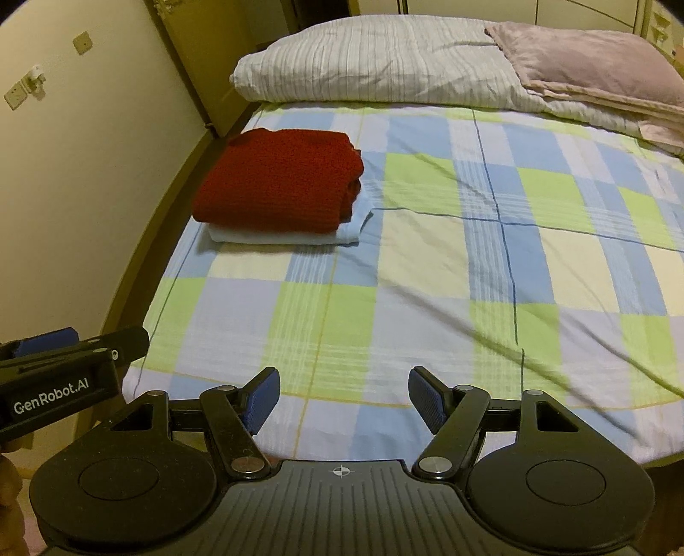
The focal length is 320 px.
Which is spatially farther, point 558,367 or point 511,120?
point 511,120

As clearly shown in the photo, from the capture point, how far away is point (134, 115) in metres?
0.972

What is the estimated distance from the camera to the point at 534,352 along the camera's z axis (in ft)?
1.247

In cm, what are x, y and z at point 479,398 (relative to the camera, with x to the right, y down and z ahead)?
(4.1, 3.0, 8.7)

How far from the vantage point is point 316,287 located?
1.535 feet

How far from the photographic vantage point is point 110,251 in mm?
1039

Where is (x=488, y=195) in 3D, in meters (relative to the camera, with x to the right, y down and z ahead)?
(0.262, -0.184, 0.520)

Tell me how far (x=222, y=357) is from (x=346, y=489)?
1.368 ft

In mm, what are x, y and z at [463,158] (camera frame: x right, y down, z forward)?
(240, -279, 572)

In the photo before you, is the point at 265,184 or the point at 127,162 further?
the point at 127,162

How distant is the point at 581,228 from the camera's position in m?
0.464

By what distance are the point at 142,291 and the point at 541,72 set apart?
156.0 centimetres

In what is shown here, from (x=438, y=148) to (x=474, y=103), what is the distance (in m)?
0.205

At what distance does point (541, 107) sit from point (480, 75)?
0.178m

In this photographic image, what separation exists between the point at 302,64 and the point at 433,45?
1.251 feet

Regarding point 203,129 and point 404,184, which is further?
point 203,129

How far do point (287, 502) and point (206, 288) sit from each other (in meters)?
0.490

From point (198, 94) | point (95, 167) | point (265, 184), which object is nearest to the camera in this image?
point (265, 184)

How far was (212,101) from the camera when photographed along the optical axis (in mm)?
1328

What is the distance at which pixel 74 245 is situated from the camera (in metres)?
0.864

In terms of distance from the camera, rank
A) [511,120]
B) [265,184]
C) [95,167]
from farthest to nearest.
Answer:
1. [95,167]
2. [511,120]
3. [265,184]

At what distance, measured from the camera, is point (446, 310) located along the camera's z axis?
42.5cm

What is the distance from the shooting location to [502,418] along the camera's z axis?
0.270 ft
